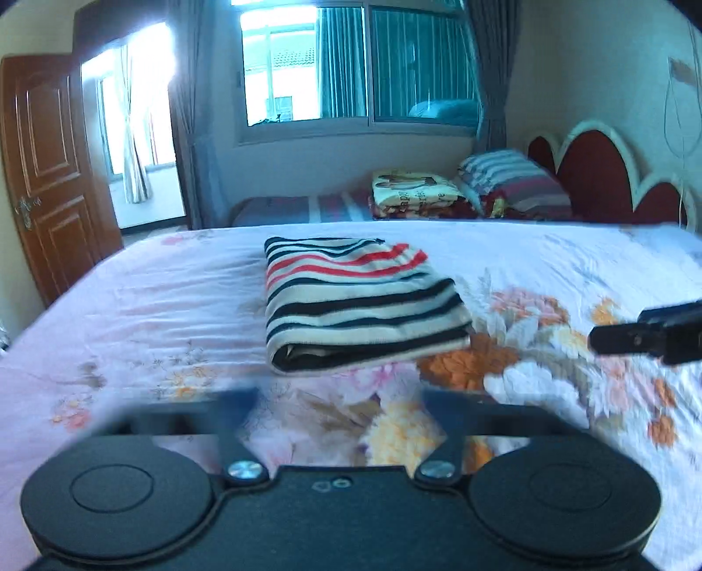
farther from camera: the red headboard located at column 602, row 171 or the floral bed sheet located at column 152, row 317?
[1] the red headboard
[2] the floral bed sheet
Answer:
1
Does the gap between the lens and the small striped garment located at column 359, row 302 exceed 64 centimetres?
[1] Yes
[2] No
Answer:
2
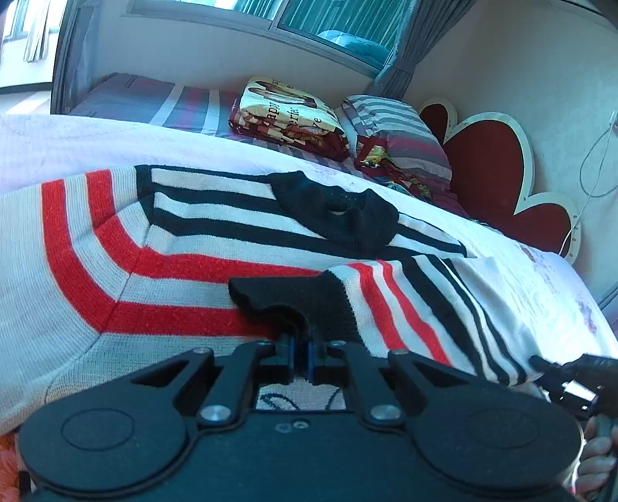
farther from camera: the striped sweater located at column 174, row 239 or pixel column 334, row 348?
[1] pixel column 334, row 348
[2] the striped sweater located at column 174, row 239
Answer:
2
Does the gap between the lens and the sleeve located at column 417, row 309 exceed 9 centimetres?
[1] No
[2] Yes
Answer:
2
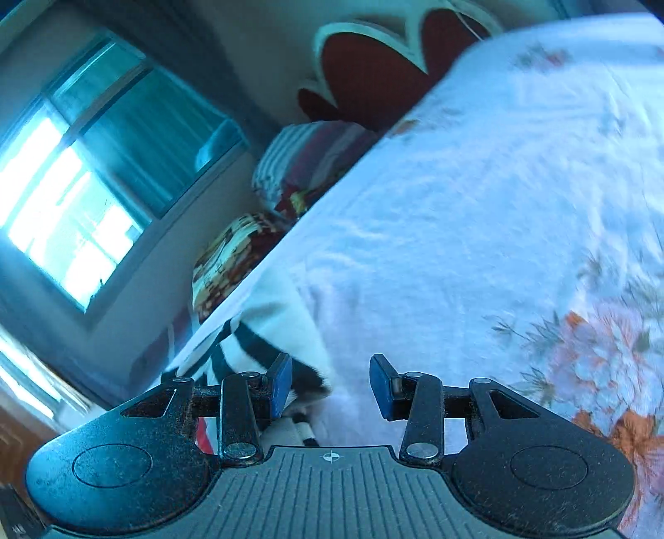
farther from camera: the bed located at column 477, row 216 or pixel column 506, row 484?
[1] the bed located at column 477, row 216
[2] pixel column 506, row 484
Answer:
1
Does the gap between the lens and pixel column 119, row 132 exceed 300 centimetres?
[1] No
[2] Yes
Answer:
1
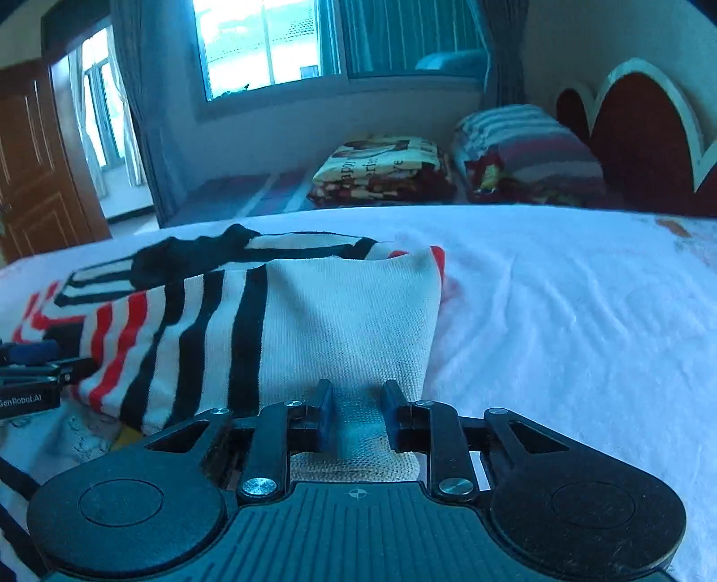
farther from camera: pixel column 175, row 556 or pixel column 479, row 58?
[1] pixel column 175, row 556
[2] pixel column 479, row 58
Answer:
2
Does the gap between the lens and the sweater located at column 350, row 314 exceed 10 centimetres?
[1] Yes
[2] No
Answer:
1
